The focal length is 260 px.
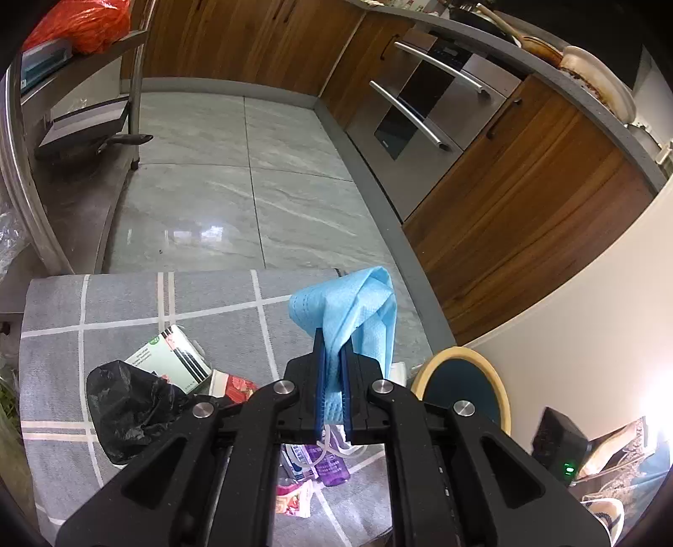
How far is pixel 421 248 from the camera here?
74.3 cm

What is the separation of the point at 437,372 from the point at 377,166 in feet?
2.51

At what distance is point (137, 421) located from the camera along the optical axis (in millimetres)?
131

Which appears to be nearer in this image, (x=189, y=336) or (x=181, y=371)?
(x=181, y=371)

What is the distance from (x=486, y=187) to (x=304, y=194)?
0.58m

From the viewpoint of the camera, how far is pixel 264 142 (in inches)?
37.50

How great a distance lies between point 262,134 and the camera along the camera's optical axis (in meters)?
0.98

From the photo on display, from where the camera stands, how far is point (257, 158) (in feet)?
2.85

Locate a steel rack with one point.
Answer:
(24, 177)

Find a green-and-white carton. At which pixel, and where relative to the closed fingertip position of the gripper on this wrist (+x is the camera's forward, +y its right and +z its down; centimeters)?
[172, 358], offset (9.5, -16.9, 5.2)

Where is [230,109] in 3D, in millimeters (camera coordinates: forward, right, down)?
(1013, -507, -822)

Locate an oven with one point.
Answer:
[429,104]

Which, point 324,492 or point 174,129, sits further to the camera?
point 174,129

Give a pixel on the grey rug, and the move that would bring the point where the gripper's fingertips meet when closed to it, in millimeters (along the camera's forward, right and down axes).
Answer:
(126, 303), offset (110, -251, -1)

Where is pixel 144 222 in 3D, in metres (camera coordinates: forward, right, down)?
(0.539, -0.496, -0.142)

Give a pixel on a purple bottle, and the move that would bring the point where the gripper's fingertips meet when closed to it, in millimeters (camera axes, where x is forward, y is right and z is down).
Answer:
(332,463), offset (93, 0, 164)

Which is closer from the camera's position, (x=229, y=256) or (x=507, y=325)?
(x=507, y=325)

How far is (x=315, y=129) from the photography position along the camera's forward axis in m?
1.21

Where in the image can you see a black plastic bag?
(126, 404)

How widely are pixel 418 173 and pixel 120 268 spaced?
2.835ft

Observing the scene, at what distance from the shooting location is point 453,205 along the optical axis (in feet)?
2.06

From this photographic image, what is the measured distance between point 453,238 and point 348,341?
0.64 m

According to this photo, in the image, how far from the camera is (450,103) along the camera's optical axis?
0.58m
